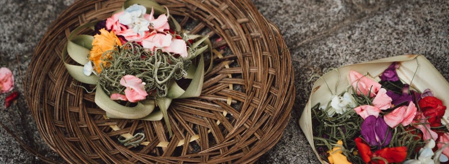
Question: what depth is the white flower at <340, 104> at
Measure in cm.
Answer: The depth is 39 cm.

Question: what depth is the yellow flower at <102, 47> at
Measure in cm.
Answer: The depth is 38 cm.

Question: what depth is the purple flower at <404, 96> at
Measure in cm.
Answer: The depth is 40 cm.

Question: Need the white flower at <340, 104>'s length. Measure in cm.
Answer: It's about 3 cm long.

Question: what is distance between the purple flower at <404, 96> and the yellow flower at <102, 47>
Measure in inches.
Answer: 11 in or so.

